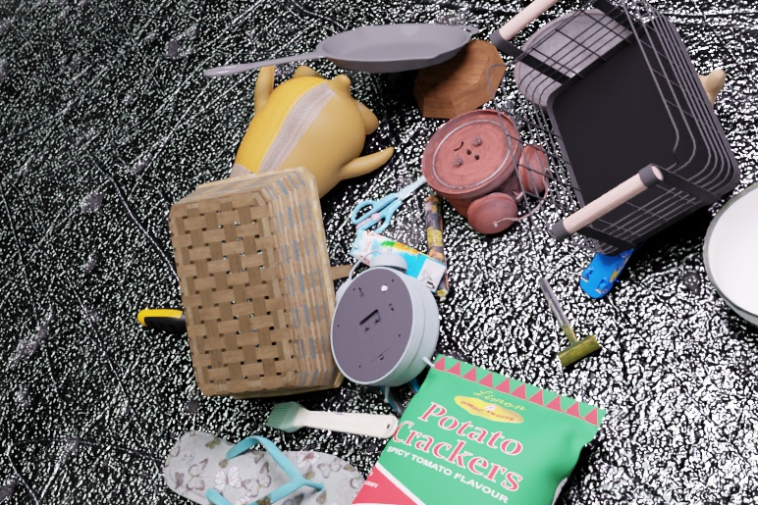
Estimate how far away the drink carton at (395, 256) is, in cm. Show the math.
Edges: (353, 242), (442, 278)
Physical size across the view ≈ 10.9 cm
Size in the image = √((442 - 353)² + (278 - 242)²) = 96 px
Focal length ≈ 900 px
Distance = focal length · physical size / size in the image = 900 · 10.9 / 96 = 102.2 cm
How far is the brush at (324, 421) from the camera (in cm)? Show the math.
Edges: (269, 416), (398, 424)
Physical size across the view ≈ 13.4 cm
Size in the image = √((398 - 269)² + (424 - 416)²) = 129 px
Distance = focal length · physical size / size in the image = 900 · 13.4 / 129 = 93.5 cm
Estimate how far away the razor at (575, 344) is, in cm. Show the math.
Edges: (540, 277), (576, 362)
Physical size across the view ≈ 9.4 cm
Size in the image = √((576 - 540)² + (362 - 277)²) = 92 px
Distance = focal length · physical size / size in the image = 900 · 9.4 / 92 = 92.0 cm
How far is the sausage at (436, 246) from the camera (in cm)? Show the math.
Edges: (430, 193), (441, 300)
Physical size across the view ≈ 12.4 cm
Size in the image = √((441 - 430)² + (300 - 193)²) = 108 px
Distance = focal length · physical size / size in the image = 900 · 12.4 / 108 = 103.3 cm
